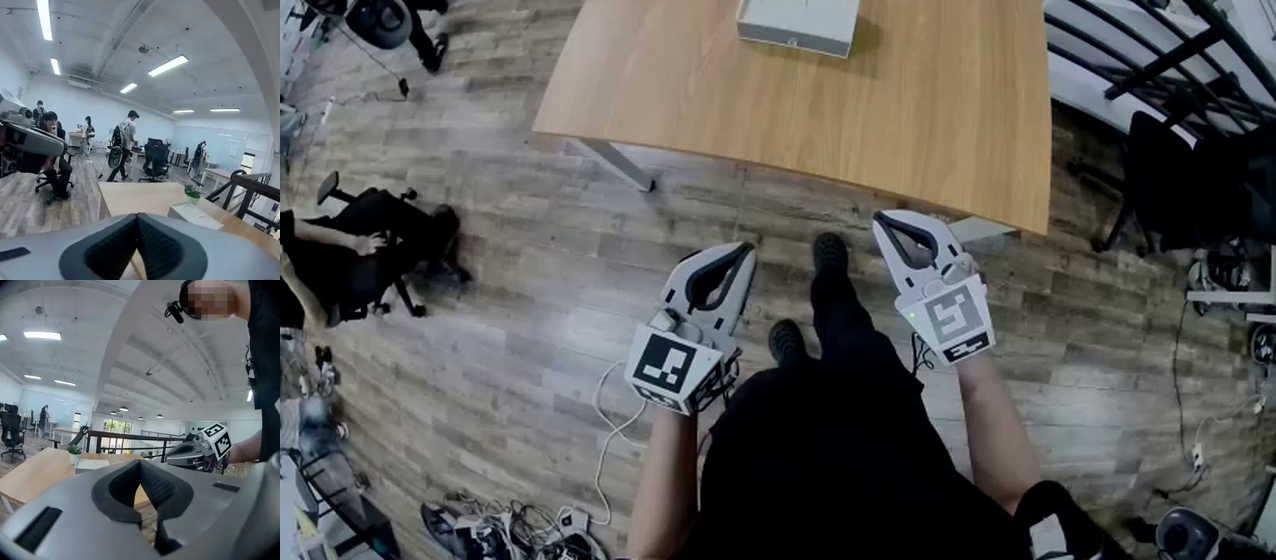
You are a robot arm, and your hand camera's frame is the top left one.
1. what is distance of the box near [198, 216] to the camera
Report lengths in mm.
approx. 506 mm
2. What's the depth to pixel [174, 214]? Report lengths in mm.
approx. 535 mm
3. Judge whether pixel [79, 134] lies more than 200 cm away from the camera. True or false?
true
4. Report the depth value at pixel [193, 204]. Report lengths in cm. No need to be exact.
approx. 66 cm
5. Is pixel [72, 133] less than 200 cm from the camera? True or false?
false
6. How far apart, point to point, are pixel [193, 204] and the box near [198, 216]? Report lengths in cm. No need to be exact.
approx. 16 cm
